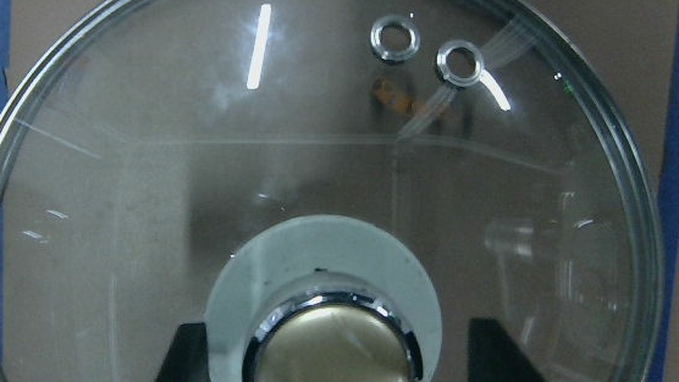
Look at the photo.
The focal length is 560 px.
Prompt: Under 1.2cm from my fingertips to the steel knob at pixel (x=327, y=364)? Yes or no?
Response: No.

